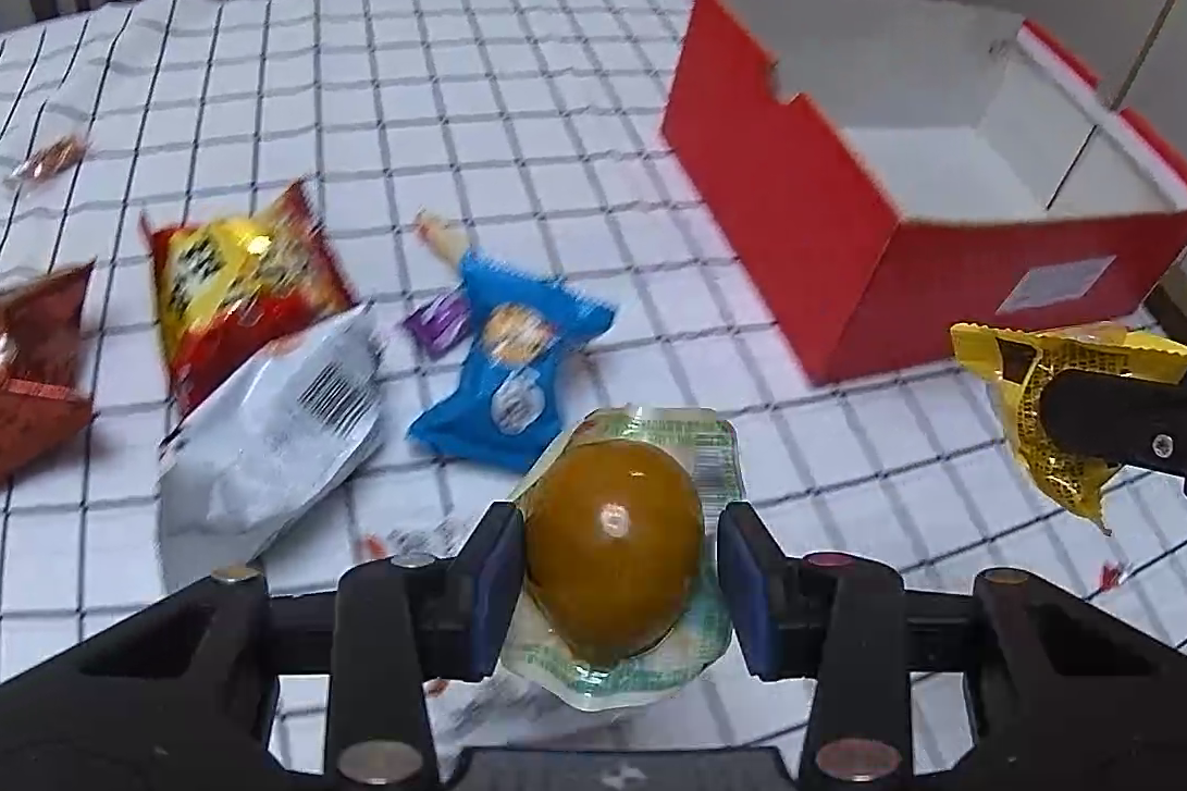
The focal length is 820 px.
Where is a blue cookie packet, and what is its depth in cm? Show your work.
Location: (498, 419)
Opposite edges: (479, 460), (541, 279)
Span in the image = √((541 - 479)² + (460 - 279)²) = 191 px
Real span ≈ 7.6 cm
Distance = focal length · real span / span in the image = 820 · 7.6 / 191 = 32.6 cm
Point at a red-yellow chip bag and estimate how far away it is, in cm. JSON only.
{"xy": [238, 282], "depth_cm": 28.8}
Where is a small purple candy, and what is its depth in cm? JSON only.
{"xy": [439, 325], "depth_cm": 35.4}
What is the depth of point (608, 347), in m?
0.371
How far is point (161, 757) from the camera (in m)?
0.053
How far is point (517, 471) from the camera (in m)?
0.318
